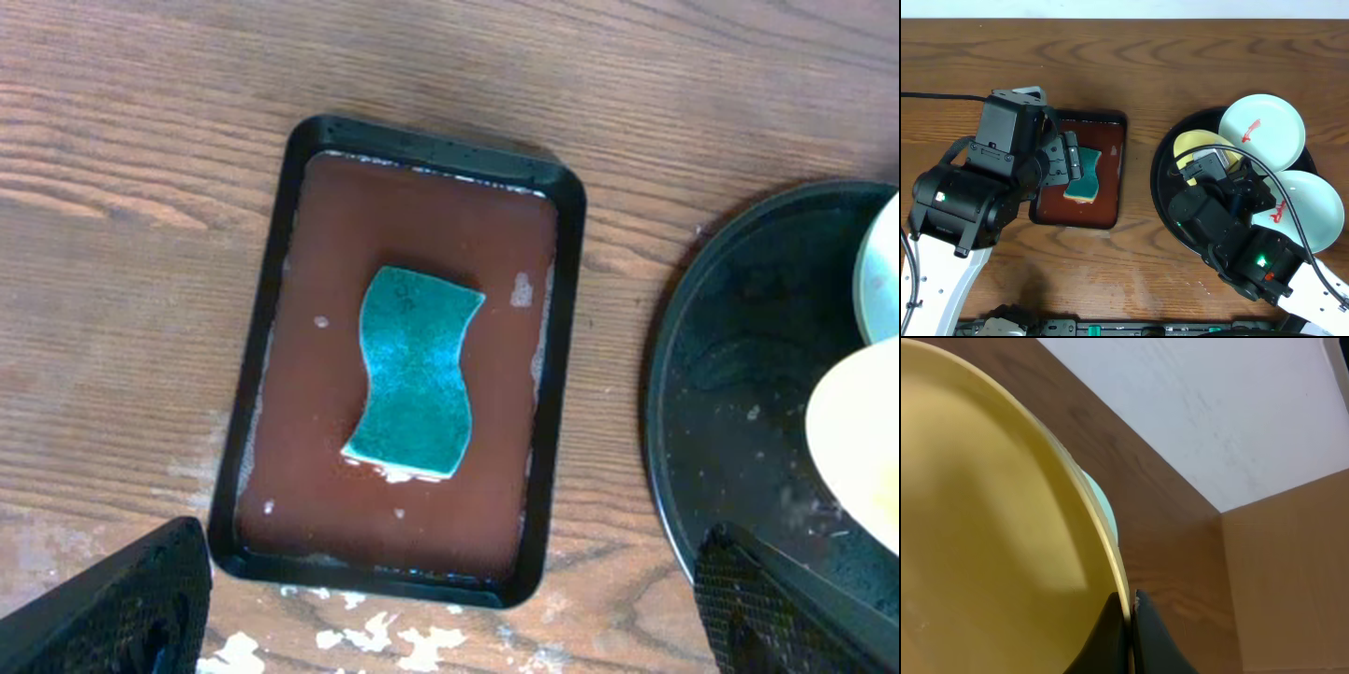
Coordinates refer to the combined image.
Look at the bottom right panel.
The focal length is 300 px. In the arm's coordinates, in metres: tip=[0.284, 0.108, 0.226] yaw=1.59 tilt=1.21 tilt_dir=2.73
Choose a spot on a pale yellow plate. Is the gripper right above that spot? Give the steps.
Pale yellow plate: pixel (965, 526)
Spot straight below the gripper: (1069, 627)
Offset right in the image ≈ -0.039 m
Offset up in the image ≈ 0.033 m
Image right, in the arm's axes = (cos(yaw), sin(yaw)) = (cos(1.59), sin(1.59)) = (-0.019, 1.000)
Image up, in the arm's axes = (-sin(yaw), cos(yaw)) = (-1.000, -0.019)
Move = offset right × image right + offset up × image up = -0.039 × (-0.019, 1.000) + 0.033 × (-1.000, -0.019) = (-0.032, -0.040) m
Goal = tip + move = (0.284, 0.108) + (-0.032, -0.040) = (0.252, 0.068) m
Length of the move = √((-0.032)² + (-0.040)²) = 0.051 m
Lined up (within 0.02 m)? 0.051 ≥ 0.02, so no
